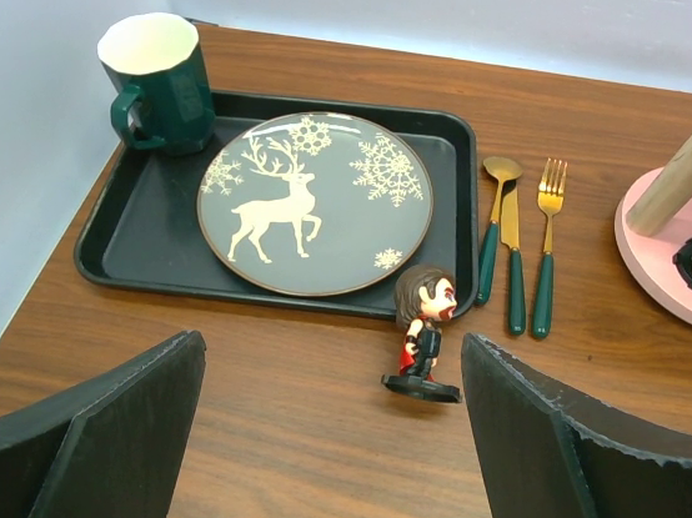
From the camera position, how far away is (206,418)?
1.191ft

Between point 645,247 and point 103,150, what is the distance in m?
0.562

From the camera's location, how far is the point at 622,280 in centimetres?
42.6

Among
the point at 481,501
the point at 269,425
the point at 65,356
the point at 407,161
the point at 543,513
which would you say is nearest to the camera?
the point at 543,513

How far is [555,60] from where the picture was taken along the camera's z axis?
582mm

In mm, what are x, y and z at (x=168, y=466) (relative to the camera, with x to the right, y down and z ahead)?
(-43, 51, 119)

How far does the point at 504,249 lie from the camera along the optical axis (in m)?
0.443

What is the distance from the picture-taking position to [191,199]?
1.551ft

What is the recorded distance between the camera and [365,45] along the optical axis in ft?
1.979

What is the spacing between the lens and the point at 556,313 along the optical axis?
0.409 metres

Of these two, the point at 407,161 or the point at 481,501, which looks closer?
the point at 481,501

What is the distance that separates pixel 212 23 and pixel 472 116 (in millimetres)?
363

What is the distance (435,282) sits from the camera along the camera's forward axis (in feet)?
1.158

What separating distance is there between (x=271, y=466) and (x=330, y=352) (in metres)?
0.095

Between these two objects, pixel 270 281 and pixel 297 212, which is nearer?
pixel 270 281

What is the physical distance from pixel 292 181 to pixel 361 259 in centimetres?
11.2

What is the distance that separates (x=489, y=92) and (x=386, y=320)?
0.316 meters

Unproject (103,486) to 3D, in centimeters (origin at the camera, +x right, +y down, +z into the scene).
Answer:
(-4.4, 4.1, 8.8)

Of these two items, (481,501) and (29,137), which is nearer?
(481,501)

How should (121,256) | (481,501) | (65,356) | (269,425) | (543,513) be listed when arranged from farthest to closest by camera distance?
1. (121,256)
2. (65,356)
3. (269,425)
4. (481,501)
5. (543,513)

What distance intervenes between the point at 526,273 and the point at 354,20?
1.247 feet

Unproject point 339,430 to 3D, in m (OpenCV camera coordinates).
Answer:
(-0.005, 0.127, 0.358)

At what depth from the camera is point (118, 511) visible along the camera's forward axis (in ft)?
0.307
